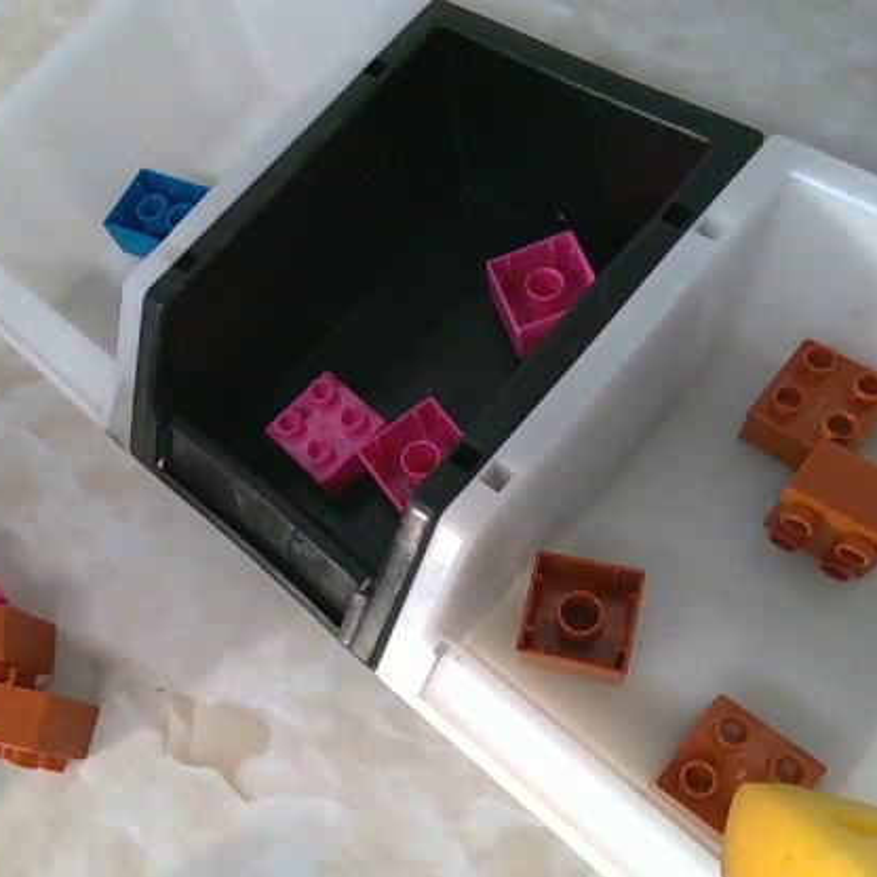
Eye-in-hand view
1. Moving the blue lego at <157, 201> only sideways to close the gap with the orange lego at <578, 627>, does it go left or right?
Right
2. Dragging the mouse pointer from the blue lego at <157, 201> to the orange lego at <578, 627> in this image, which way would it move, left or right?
Right
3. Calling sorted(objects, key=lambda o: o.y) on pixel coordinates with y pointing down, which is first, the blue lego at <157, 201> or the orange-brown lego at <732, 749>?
The blue lego
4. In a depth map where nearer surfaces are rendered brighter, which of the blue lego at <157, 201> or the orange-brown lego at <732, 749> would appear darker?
The blue lego
